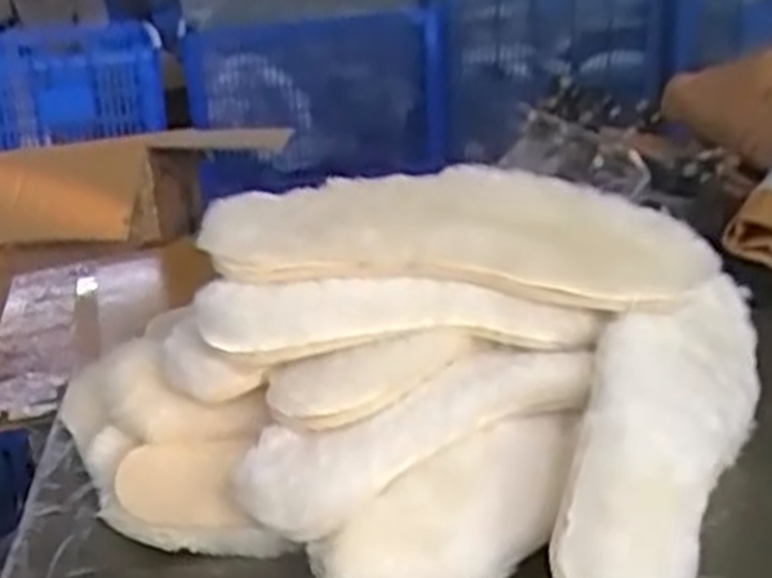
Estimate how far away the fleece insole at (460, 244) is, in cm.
53.6
